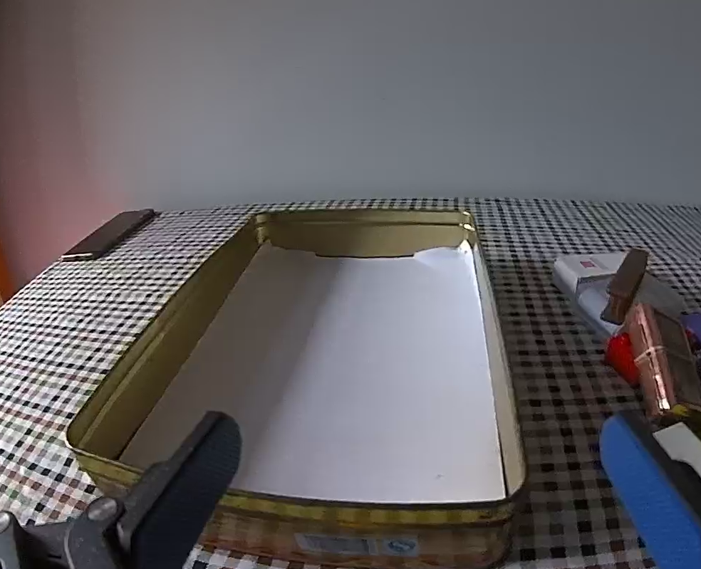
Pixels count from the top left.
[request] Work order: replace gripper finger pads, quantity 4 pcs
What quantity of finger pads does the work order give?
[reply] The work order gives a quantity of 4 pcs.
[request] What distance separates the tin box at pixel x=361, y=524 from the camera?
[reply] approximately 5.1 inches
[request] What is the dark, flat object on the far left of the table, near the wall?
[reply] Probably a smartphone
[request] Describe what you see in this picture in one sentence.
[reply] An open, gold-rimmed container with a white lining sits on a checkered tablecloth, with a dark flat object to its left, a cluster of small items to its right, and gripper fingers at the bottom edge.
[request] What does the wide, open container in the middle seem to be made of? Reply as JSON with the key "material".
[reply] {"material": "metal"}
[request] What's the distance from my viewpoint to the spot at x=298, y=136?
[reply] approximately 22.7 inches
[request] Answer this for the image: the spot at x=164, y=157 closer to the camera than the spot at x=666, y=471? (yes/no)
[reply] no
